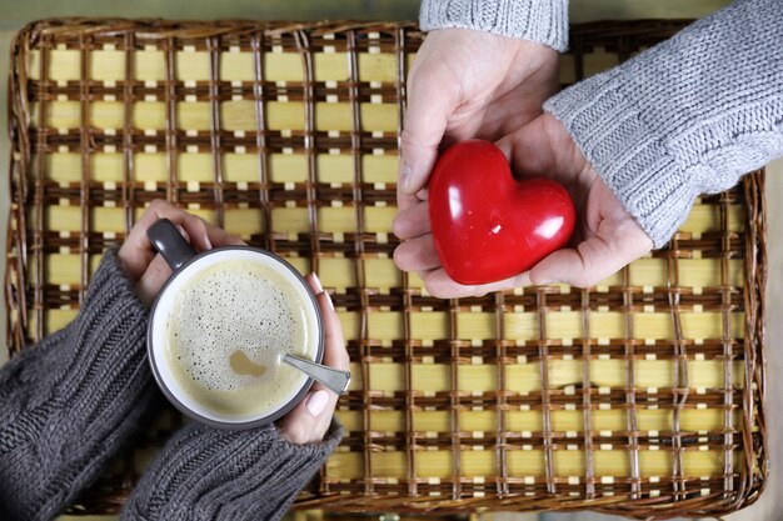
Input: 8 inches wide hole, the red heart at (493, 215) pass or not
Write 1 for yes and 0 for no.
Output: 1
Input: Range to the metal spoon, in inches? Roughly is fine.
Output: 24 inches.
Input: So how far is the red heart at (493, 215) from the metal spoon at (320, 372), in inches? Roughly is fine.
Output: 5 inches.
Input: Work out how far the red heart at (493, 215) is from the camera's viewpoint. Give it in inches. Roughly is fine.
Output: 25 inches.
